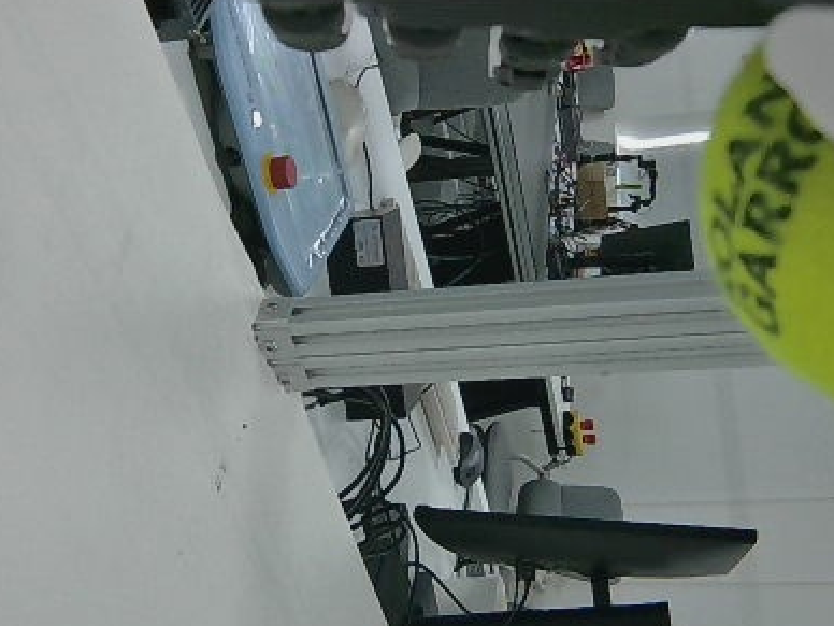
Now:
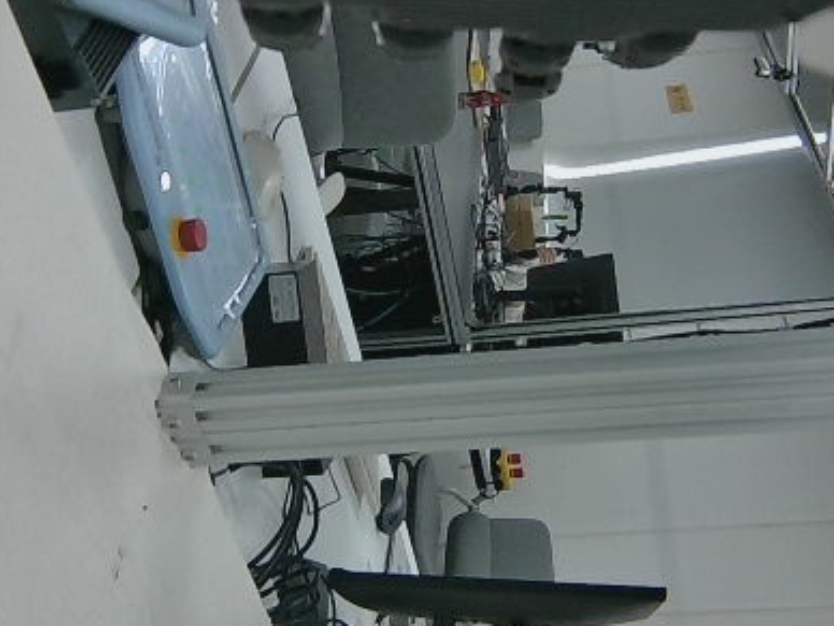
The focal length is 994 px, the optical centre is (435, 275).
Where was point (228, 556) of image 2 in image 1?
[321, 479]
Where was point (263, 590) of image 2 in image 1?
[351, 523]
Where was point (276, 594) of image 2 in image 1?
[362, 529]
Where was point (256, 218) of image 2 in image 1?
[341, 164]
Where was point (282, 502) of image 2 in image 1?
[365, 445]
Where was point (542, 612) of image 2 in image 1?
[627, 556]
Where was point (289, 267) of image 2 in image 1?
[372, 214]
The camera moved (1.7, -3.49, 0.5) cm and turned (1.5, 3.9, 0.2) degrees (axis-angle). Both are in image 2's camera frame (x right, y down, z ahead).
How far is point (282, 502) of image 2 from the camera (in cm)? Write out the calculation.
In image 1: (365, 445)
Lens distortion: small
Corrected for the turn = (365, 445) rotated by (-1.5, -3.9, -0.2) degrees = (297, 474)
Parallax in y = 474 - 502 = -28 px
Pixels from centre = 474 - 275 = 199 px
Depth = (focal length * move down - pixels from centre * move ahead) / parallax = (994 * (-3.49) - 199 * 0.5) / (-28) = (-3469.06 - 99.5) / (-28) = -3568.56 / (-28) = 127.4 cm
